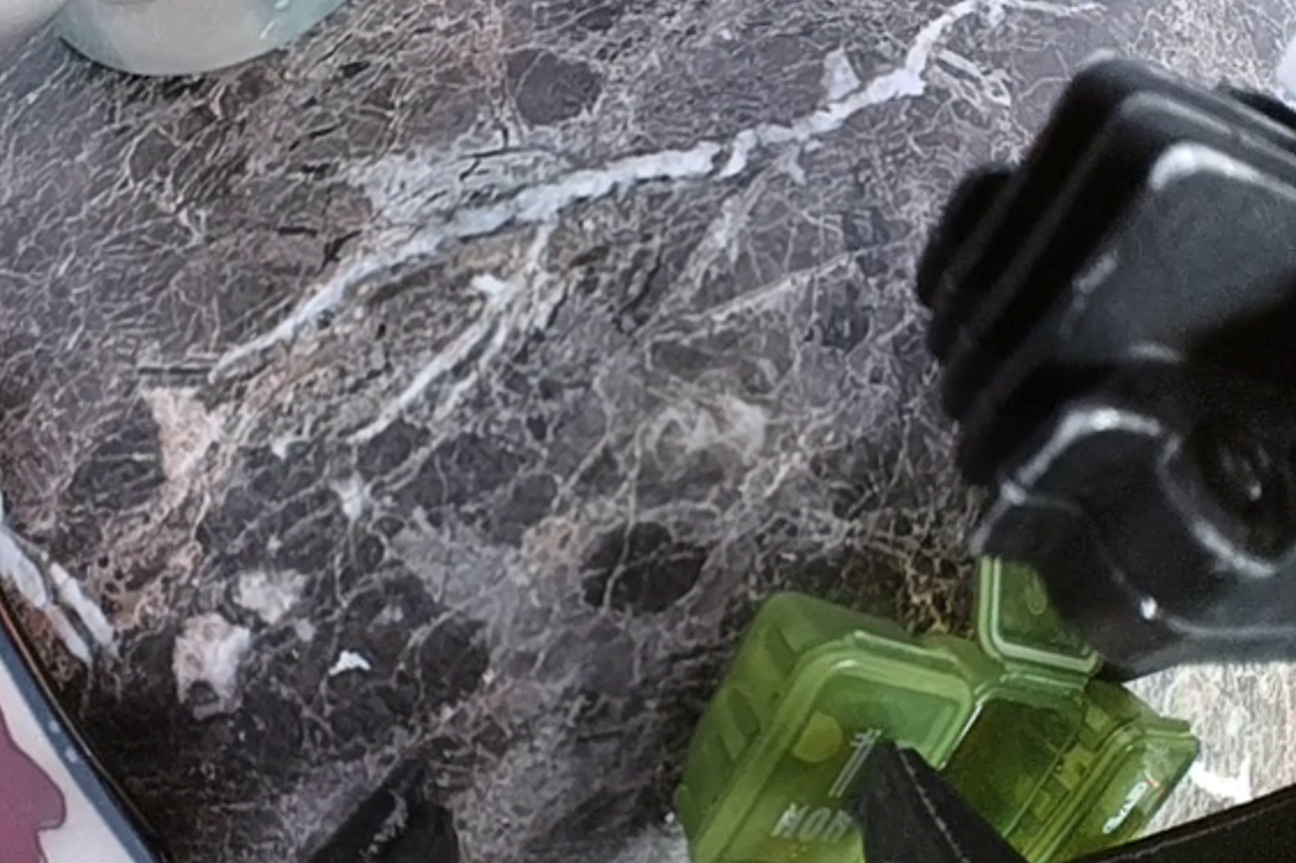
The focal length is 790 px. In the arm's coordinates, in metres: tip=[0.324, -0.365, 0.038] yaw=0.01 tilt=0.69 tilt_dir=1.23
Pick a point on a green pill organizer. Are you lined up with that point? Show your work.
Green pill organizer: pixel (1064, 760)
Where the gripper would land if lowered vertically: (619, 754)
Gap right in the picture ~ 0.067 m
Gap up in the picture ~ -0.007 m
Picture right, in the arm's axes = (cos(yaw), sin(yaw)) = (cos(0.01), sin(0.01)) = (1.000, 0.010)
Picture up, in the arm's axes = (-sin(yaw), cos(yaw)) = (-0.010, 1.000)
Move = gap right * picture right + gap up * picture up = 0.067 * (1.000, 0.010) + (-0.007) * (-0.010, 1.000) = (0.067, -0.006) m
New position = tip + move = (0.324, -0.365) + (0.067, -0.006) = (0.391, -0.371) m
Length of the move = sqrt(0.067**2 + (-0.006)**2) = 0.067 m
Lined up (within 0.02 m)? 0.067 >= 0.02, so no
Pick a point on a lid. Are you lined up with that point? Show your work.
Lid: pixel (1018, 626)
Where the gripper would land if lowered vertically: (619, 754)
Gap right in the picture ~ 0.055 m
Gap up in the picture ~ 0.017 m
Picture right, in the arm's axes = (cos(yaw), sin(yaw)) = (cos(0.01), sin(0.01)) = (1.000, 0.010)
Picture up, in the arm's axes = (-sin(yaw), cos(yaw)) = (-0.010, 1.000)
Move = gap right * picture right + gap up * picture up = 0.055 * (1.000, 0.010) + 0.017 * (-0.010, 1.000) = (0.055, 0.018) m
New position = tip + move = (0.324, -0.365) + (0.055, 0.018) = (0.379, -0.347) m
Length of the move = sqrt(0.055**2 + 0.018**2) = 0.058 m
Lined up (within 0.02 m)? 0.058 >= 0.02, so no
